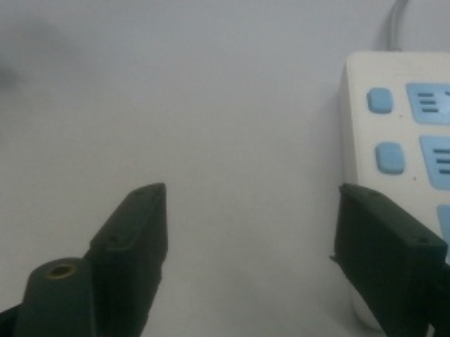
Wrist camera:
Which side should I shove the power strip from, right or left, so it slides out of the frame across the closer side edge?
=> Left.
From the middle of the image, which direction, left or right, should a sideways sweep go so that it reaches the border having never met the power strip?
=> Left.
